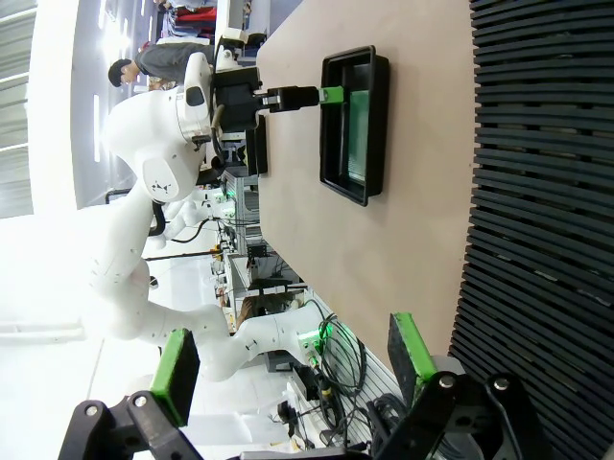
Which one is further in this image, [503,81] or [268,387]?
[268,387]

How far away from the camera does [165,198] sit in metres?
0.485

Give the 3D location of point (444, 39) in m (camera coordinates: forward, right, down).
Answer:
(0.275, 0.128, -0.187)

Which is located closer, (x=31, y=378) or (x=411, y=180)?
(x=411, y=180)

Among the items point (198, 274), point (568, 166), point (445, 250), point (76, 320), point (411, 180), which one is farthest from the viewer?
point (76, 320)

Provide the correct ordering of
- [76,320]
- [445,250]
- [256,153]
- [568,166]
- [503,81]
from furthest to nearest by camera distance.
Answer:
1. [76,320]
2. [256,153]
3. [445,250]
4. [503,81]
5. [568,166]

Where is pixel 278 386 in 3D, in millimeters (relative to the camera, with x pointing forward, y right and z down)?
(3582, -333, 1638)

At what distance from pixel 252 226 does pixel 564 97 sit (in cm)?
259.3

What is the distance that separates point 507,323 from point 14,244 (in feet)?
15.549

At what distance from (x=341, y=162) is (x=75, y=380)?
159.38 inches

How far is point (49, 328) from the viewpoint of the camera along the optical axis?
3.540 m

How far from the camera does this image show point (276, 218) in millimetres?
901

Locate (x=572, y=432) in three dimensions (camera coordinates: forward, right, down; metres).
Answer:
(0.160, 0.179, 0.133)

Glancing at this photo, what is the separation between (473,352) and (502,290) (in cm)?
6.4

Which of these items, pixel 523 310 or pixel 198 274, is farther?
pixel 198 274

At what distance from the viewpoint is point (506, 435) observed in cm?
7.5

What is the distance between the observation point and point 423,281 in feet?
1.175

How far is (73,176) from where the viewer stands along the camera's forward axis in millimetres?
3360

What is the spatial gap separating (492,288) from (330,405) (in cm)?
90.0

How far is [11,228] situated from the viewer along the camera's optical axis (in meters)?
3.090

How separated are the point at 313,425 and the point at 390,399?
0.510m

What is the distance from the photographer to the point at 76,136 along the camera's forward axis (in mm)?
3421

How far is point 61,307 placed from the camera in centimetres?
357.6
